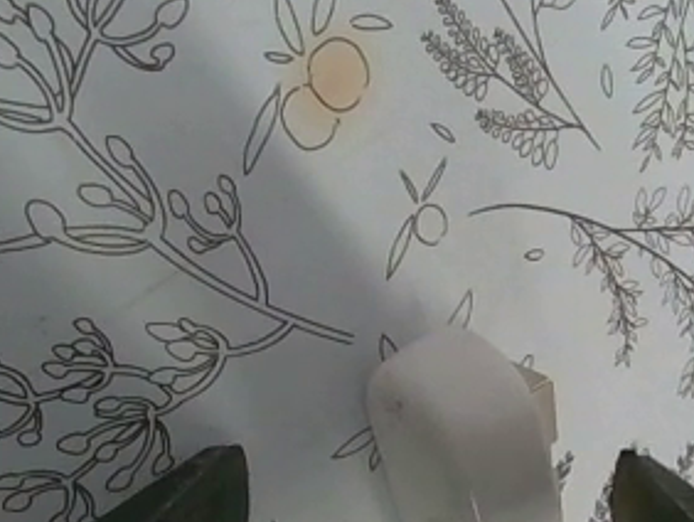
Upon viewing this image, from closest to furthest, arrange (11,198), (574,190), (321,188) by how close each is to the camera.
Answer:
(11,198), (321,188), (574,190)

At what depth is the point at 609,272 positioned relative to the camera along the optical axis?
7.22 inches

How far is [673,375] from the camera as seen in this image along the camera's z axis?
0.649ft

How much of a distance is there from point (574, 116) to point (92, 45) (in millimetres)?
84

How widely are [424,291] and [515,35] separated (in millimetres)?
45

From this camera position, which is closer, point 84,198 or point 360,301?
point 84,198

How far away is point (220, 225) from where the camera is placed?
5.69 inches

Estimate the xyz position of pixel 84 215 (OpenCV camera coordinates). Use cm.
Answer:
(-3.5, -0.6, 13.5)

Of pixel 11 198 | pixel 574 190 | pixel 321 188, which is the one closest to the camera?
pixel 11 198

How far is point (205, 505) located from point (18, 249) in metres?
0.04

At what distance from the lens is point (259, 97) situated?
0.14 meters

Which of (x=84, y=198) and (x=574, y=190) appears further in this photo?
(x=574, y=190)

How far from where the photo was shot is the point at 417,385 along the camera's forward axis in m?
0.15

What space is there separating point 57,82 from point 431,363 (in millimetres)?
68

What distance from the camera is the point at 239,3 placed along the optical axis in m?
0.14

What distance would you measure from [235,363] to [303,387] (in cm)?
1.3

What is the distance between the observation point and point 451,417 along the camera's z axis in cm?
14.5

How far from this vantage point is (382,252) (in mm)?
158

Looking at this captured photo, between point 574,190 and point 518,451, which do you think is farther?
point 574,190

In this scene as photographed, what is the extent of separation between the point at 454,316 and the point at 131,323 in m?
0.06

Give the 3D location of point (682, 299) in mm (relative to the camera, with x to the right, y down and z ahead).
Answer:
(70, 8, 195)

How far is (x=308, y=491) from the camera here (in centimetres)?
16.0

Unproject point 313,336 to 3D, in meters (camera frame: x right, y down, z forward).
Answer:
(-0.005, 0.012, 0.155)
